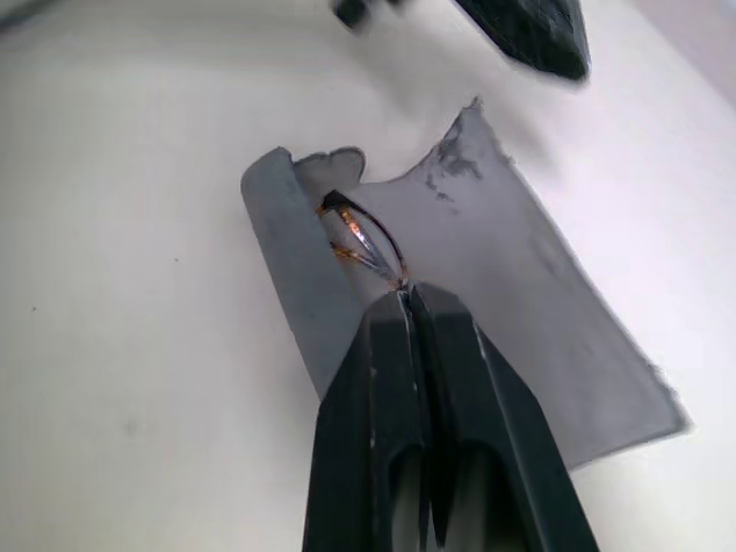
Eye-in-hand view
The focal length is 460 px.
the surface at (x=269, y=243) depth estimate (cm): 14.0
the surface at (x=297, y=216) distance to camera (cm): 13.8
distance camera to the surface at (x=278, y=233) (cm): 13.9
larger camera distance the surface at (x=376, y=91) or the surface at (x=312, y=292): surface at (x=376, y=91)
the surface at (x=333, y=388) depth from viewpoint (cm): 6.6
